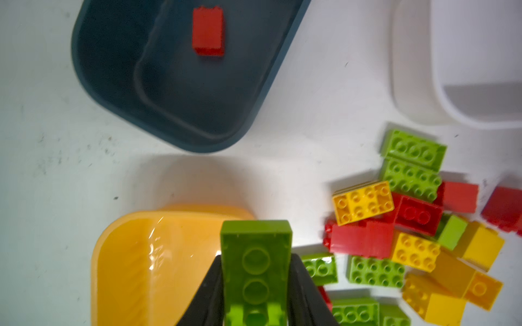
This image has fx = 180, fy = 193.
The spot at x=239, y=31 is zero inches above the table.
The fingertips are five inches off the table.
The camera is nine inches above the table.
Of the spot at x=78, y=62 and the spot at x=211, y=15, the spot at x=78, y=62 is higher.
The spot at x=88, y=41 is two inches above the table.
